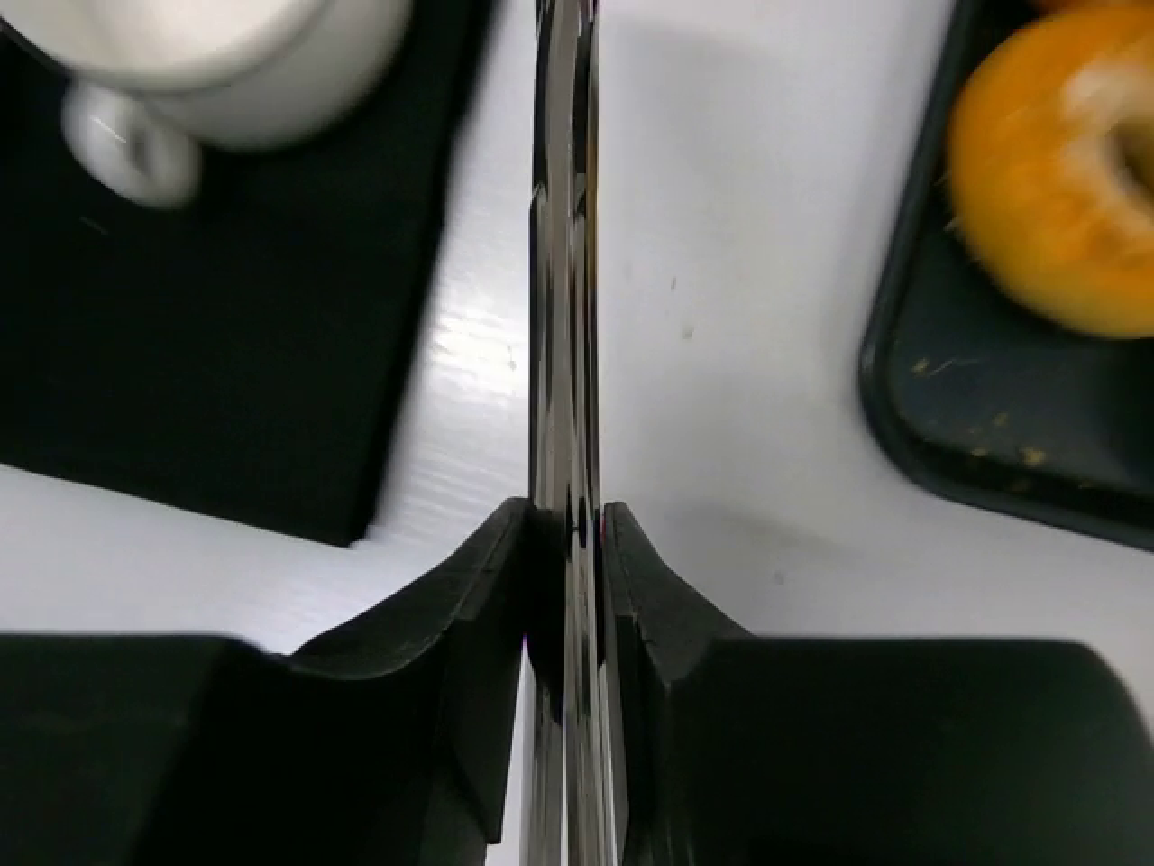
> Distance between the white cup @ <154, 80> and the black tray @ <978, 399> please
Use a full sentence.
The white cup @ <154, 80> and the black tray @ <978, 399> sit about 24.5 centimeters from each other.
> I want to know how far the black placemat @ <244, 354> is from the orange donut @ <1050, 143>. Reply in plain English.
Straight-line distance, the black placemat @ <244, 354> to the orange donut @ <1050, 143>: 23.3 centimeters.
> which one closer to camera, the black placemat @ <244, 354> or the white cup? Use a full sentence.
Of the black placemat @ <244, 354> and the white cup, nearest the camera position is the white cup.
